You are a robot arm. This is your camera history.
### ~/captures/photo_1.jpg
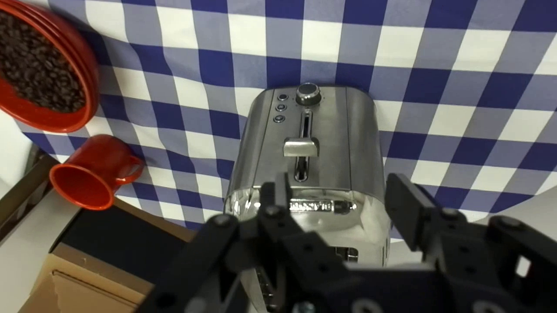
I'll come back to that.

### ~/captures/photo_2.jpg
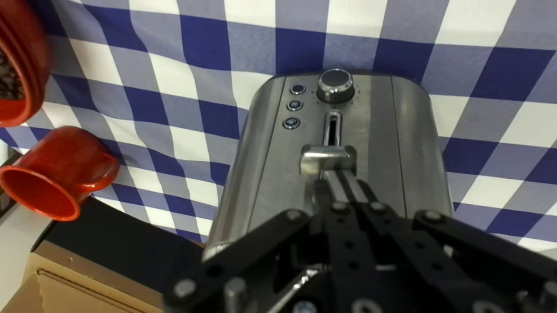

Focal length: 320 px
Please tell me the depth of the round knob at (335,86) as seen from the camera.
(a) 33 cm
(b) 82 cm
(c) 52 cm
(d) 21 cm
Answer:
d
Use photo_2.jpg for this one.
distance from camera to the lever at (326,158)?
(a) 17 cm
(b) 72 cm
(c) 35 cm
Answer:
a
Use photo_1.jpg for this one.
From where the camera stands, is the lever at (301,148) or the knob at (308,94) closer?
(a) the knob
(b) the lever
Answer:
b
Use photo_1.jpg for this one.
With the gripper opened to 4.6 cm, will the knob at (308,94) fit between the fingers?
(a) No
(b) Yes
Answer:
b
